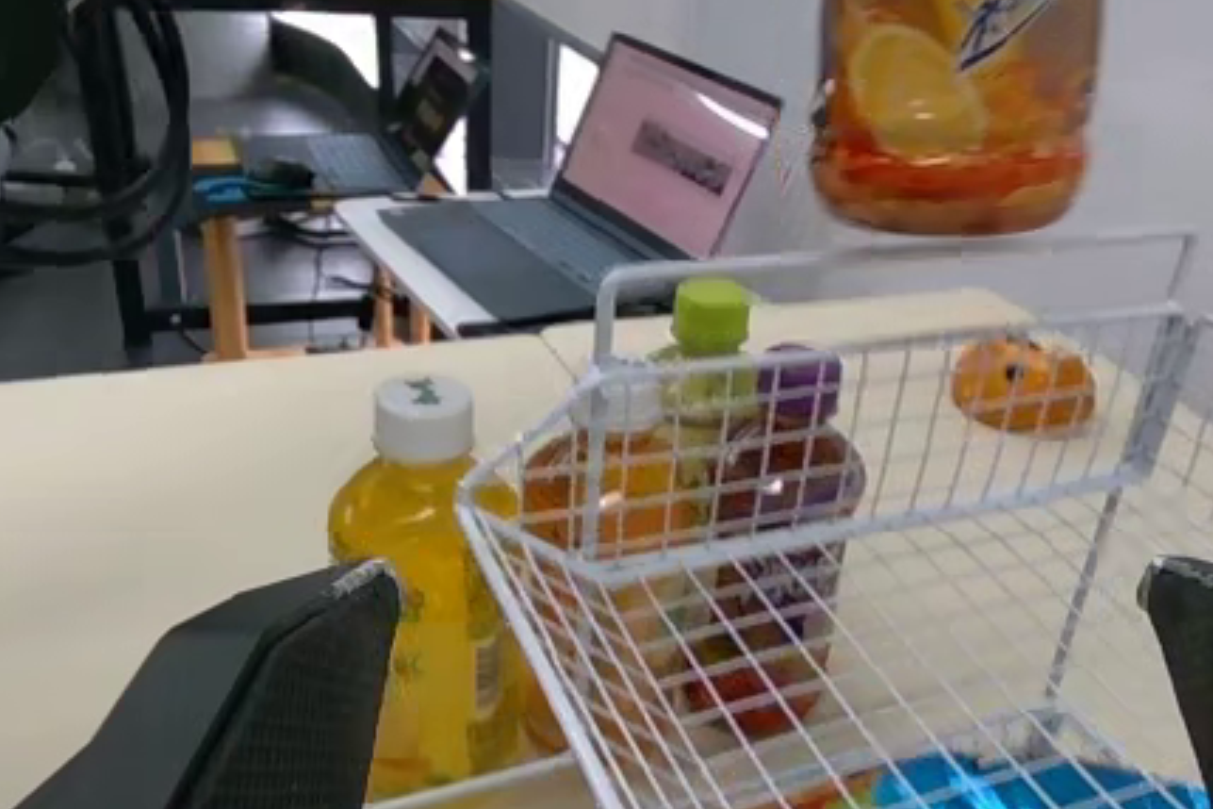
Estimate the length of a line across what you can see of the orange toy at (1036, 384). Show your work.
Real span ≈ 8.3 cm
Endpoints: (954, 384), (1092, 384)
Span in pixels = 1092 - 954 = 138 px
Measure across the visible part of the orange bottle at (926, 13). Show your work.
Real span ≈ 5.4 cm
Endpoints: (826, 6), (1097, 26)
Span in pixels = sqrt((1097 - 826)^2 + (26 - 6)^2) = 272 px
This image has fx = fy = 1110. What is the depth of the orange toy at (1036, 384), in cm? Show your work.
Depth = focal length * real span / span in pixels = 1110 * 8.3 / 138 = 66.8 cm
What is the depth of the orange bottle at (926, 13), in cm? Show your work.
Depth = focal length * real span / span in pixels = 1110 * 5.4 / 272 = 22.0 cm
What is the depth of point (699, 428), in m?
0.374
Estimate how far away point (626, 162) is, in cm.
123.2
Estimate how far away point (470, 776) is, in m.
0.378
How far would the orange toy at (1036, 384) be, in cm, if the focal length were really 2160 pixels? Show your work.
Depth = focal length * real span / span in pixels = 2160 * 8.3 / 138 = 129.9 cm
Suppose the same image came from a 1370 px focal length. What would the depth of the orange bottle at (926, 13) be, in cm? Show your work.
Depth = focal length * real span / span in pixels = 1370 * 5.4 / 272 = 27.2 cm
